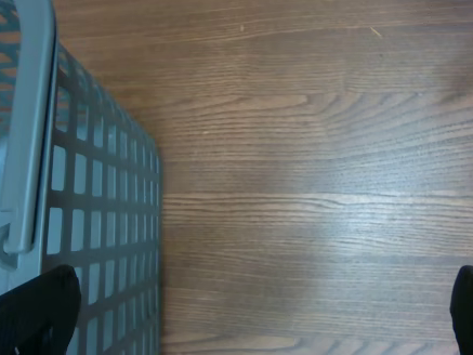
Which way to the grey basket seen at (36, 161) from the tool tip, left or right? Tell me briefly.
Going by the photo, left.

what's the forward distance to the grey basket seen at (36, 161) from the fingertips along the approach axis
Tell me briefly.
About 7 cm.

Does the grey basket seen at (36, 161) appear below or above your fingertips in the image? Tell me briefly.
The grey basket seen at (36, 161) appears above the fingertips in the image.

